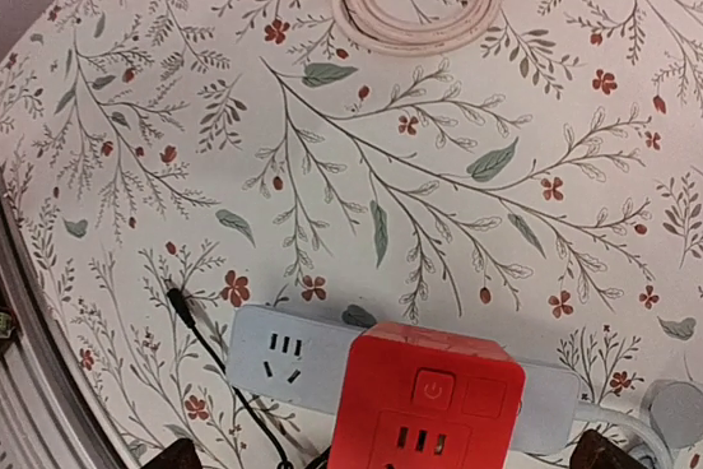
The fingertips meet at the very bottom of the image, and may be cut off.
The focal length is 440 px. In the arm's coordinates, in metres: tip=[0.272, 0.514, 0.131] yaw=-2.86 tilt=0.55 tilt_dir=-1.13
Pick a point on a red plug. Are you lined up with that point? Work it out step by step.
Red plug: pixel (431, 398)
Spot straight below the gripper: (397, 417)
Offset right in the image ≈ 0.010 m
Offset up in the image ≈ 0.007 m
Image right, in the arm's axes = (cos(yaw), sin(yaw)) = (cos(-2.86), sin(-2.86)) = (-0.961, -0.278)
Image up, in the arm's axes = (-sin(yaw), cos(yaw)) = (0.278, -0.961)
Move = offset right · image right + offset up · image up = 0.010 · (-0.961, -0.278) + 0.007 · (0.278, -0.961) = (-0.008, -0.010) m
Goal = tip + move = (0.272, 0.514) + (-0.008, -0.010) = (0.264, 0.504) m
Distance to move = √((-0.008)² + (-0.010)²) = 0.013 m
Lined up (within 0.02 m)? 0.013 < 0.02, so yes
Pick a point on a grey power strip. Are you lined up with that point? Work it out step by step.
Grey power strip: pixel (285, 358)
Spot straight below the gripper: (397, 417)
Offset right in the image ≈ -0.057 m
Offset up in the image ≈ 0.010 m
Image right, in the arm's axes = (cos(yaw), sin(yaw)) = (cos(-2.86), sin(-2.86)) = (-0.961, -0.278)
Image up, in the arm's axes = (-sin(yaw), cos(yaw)) = (0.278, -0.961)
Move = offset right · image right + offset up · image up = -0.057 · (-0.961, -0.278) + 0.010 · (0.278, -0.961) = (0.058, 0.006) m
Goal = tip + move = (0.272, 0.514) + (0.058, 0.006) = (0.330, 0.520) m
Distance to move = √(0.058² + 0.006²) = 0.058 m
Lined up (within 0.02 m)? 0.058 ≥ 0.02, so no
